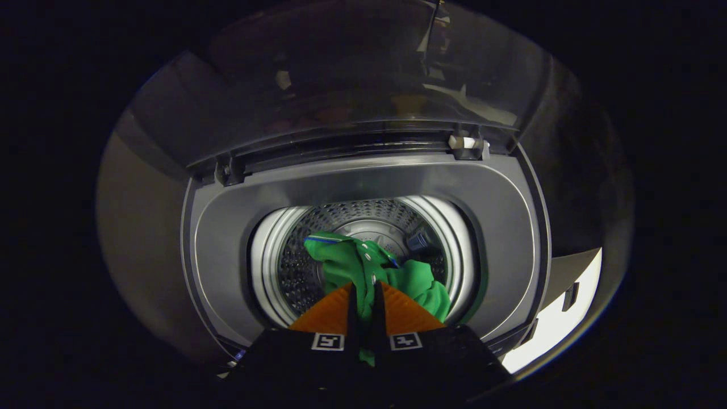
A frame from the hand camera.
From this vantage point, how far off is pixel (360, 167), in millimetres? 128 mm
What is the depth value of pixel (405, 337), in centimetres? 6.0 cm
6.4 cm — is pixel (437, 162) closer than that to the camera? no
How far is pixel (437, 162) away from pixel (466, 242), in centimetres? 11.3 cm
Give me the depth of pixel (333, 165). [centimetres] 13.0 cm
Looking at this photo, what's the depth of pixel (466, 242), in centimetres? 17.9 cm
